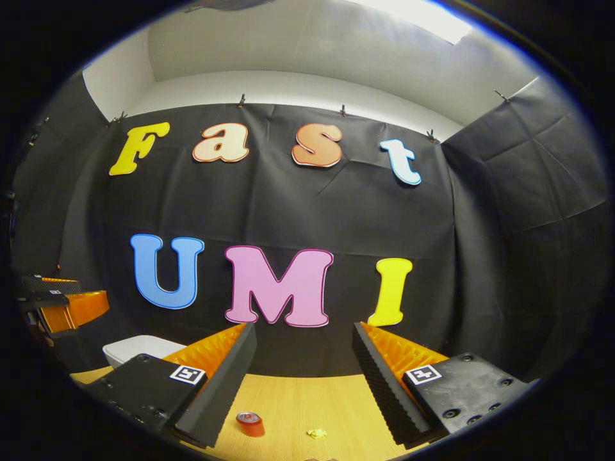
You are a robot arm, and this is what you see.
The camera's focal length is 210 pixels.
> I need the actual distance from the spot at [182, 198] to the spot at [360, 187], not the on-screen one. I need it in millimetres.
Around 677mm.
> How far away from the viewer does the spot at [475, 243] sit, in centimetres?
Around 73cm.
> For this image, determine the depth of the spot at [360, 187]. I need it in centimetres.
Around 77cm.
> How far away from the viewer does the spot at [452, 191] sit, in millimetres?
Around 902mm.
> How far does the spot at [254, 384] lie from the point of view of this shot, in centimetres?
Around 56cm.
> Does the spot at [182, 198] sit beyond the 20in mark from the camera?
Yes.
